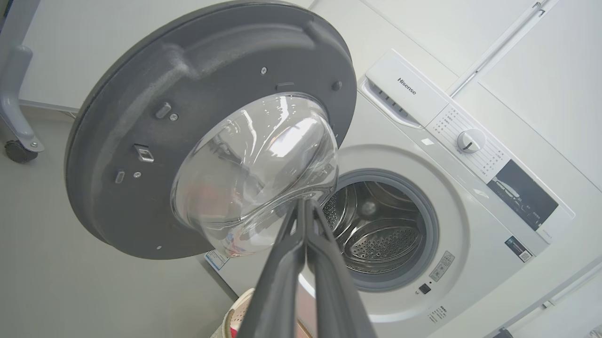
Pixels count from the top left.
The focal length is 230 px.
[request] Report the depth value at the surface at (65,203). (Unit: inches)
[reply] 20.3 in.
